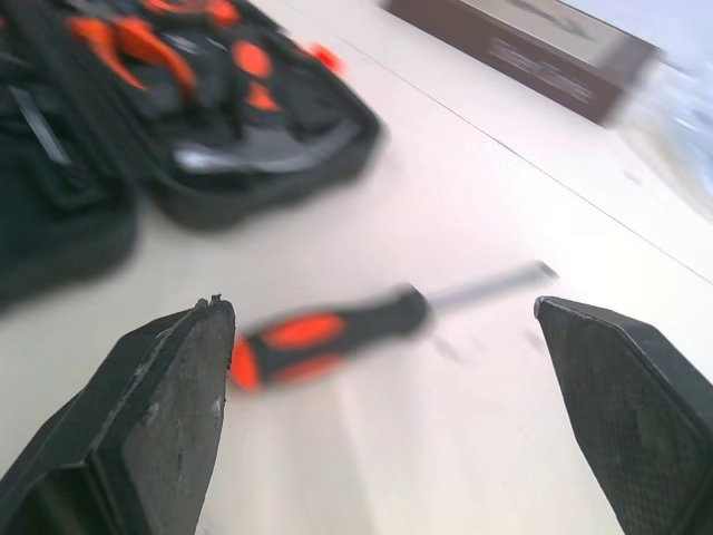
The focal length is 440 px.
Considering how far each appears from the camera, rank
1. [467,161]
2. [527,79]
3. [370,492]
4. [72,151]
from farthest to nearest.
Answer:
[527,79] → [467,161] → [72,151] → [370,492]

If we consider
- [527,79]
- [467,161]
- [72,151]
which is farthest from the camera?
[527,79]

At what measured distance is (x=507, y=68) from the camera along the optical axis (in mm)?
427

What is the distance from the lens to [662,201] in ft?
1.09

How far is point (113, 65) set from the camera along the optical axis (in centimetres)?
25.2

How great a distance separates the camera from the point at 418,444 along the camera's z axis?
17.4 centimetres

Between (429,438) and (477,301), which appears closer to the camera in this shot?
(429,438)

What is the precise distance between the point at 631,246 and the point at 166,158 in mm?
291

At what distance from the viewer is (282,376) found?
17.4 cm

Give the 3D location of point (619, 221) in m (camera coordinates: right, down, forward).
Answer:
(0.187, -0.033, 0.307)

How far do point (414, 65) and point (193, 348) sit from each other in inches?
15.43

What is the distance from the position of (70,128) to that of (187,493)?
0.22 metres

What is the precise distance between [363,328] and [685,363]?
136 mm

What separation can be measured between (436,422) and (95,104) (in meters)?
0.23

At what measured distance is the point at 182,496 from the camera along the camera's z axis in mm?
67

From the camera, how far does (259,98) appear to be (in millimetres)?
263

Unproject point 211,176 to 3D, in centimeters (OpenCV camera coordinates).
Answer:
(-7.4, -4.6, 22.3)

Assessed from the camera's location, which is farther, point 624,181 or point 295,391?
point 624,181

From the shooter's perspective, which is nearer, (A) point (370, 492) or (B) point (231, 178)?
(A) point (370, 492)

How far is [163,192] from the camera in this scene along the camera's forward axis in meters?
0.21

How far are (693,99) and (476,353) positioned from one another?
1.428 ft

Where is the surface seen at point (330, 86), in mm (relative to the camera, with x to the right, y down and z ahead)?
(-18, -123, 297)

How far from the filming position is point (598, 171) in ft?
1.13
